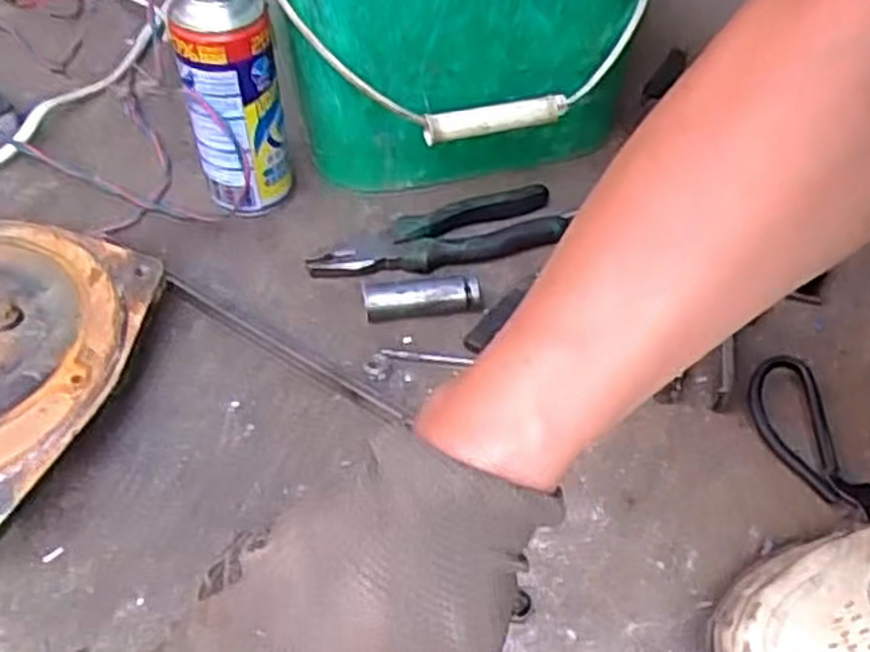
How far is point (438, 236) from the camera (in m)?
0.638
